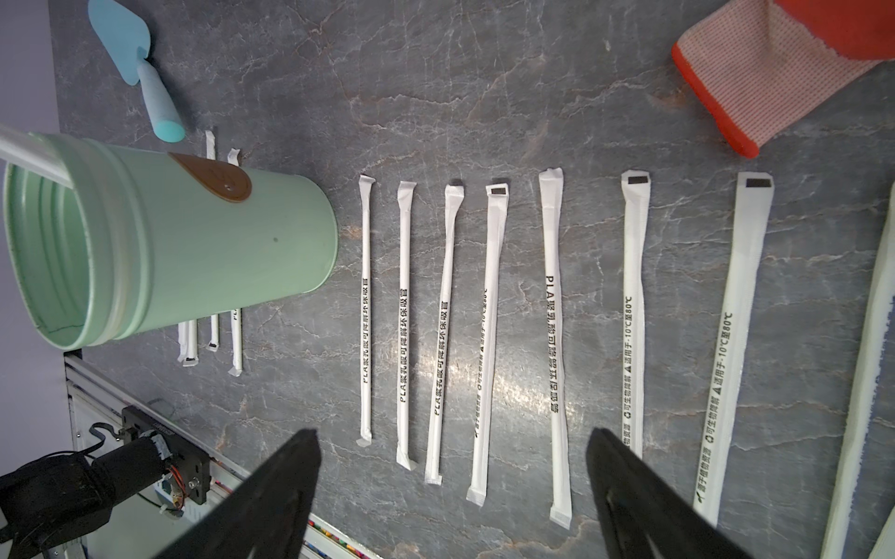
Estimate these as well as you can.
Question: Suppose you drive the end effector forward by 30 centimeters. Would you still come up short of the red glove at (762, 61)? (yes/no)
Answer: no

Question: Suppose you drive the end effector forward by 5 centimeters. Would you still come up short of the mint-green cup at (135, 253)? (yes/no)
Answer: yes

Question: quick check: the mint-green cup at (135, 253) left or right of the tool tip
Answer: left

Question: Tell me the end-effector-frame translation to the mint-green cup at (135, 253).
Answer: 15.8 centimeters left, then 2.6 centimeters up, then 8.0 centimeters forward

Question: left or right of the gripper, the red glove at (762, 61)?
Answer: right

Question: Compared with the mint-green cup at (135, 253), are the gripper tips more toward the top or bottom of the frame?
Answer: bottom

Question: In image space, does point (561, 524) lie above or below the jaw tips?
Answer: below

